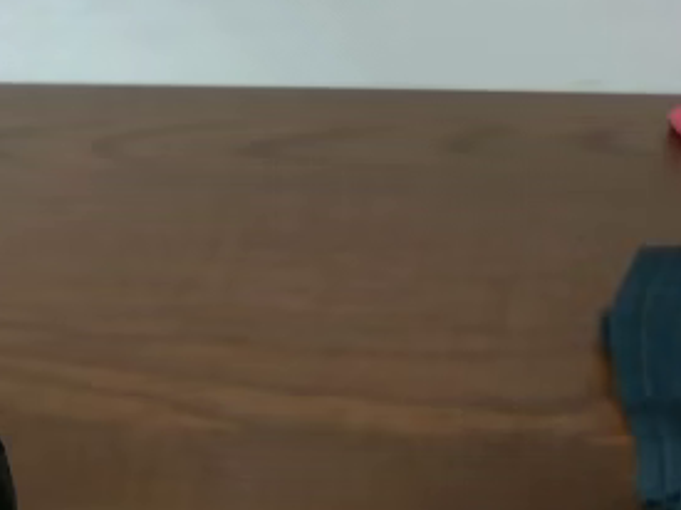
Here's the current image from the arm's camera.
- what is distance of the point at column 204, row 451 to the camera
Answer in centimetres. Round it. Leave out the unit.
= 33
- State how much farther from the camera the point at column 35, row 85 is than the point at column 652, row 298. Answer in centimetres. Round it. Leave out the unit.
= 32
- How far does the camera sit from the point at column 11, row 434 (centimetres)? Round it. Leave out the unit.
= 34
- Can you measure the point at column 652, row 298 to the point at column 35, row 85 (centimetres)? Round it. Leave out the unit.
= 51
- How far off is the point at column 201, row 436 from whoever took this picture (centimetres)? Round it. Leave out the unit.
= 33
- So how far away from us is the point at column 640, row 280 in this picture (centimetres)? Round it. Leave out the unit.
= 33
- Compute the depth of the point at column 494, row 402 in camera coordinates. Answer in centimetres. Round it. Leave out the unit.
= 34
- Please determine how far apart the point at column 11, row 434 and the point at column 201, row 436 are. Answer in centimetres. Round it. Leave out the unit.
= 8
